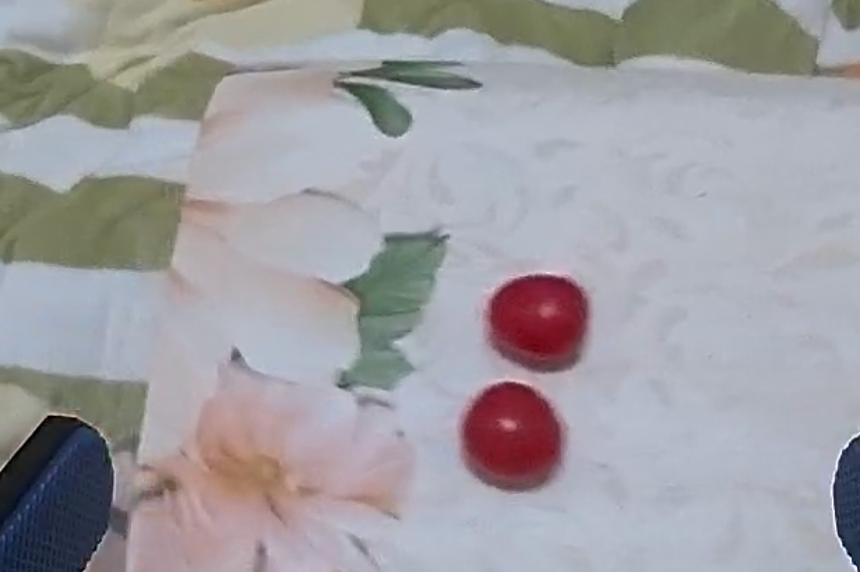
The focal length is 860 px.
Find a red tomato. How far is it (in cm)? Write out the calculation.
Position in the image: (510, 433)
Edges: (462, 435), (561, 435)
Span in the image = 561 − 462 = 99 px
True span ≈ 3.1 cm
Distance = focal length × true span / span in the image = 860 × 3.1 / 99 = 26.9 cm
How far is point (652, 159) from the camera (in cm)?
35.4
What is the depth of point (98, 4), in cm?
63.7
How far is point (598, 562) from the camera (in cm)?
25.6
